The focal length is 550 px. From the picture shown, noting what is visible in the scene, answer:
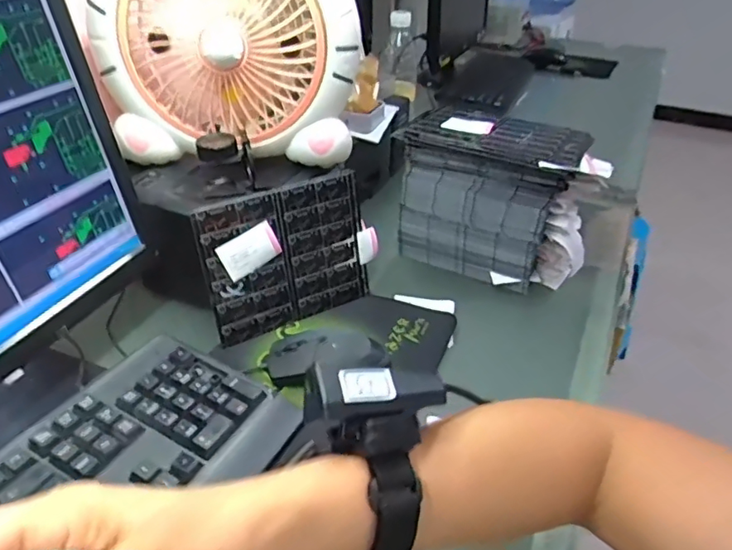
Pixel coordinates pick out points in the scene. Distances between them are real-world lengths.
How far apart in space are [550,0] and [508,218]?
183.4cm

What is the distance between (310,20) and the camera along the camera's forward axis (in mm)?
532

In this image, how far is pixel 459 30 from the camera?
5.051 feet

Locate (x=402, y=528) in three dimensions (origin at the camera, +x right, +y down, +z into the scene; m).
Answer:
(0.018, 0.124, 0.267)

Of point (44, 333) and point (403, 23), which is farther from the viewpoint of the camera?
point (403, 23)

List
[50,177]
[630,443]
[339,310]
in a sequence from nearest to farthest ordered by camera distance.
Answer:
[630,443] < [50,177] < [339,310]

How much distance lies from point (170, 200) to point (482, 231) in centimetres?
34.6

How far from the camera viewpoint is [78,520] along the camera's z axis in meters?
0.20

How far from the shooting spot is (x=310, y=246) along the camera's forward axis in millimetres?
570

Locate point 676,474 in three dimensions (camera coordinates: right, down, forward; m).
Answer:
(0.166, 0.106, 0.293)

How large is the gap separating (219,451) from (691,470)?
31.5cm

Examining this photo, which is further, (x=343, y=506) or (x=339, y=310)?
(x=339, y=310)

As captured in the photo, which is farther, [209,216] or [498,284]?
[498,284]

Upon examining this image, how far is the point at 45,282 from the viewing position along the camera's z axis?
1.471 feet

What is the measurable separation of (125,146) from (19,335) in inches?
9.17

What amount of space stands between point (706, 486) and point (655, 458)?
28 mm

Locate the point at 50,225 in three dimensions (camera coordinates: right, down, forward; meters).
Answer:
(-0.258, -0.040, 0.448)

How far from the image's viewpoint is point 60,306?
464mm

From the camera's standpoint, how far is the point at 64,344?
1.731 ft

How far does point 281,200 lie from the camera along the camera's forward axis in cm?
53.6

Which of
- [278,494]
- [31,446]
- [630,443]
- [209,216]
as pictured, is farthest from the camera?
[209,216]

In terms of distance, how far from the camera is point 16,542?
0.19m

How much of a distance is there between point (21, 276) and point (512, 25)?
179.4cm
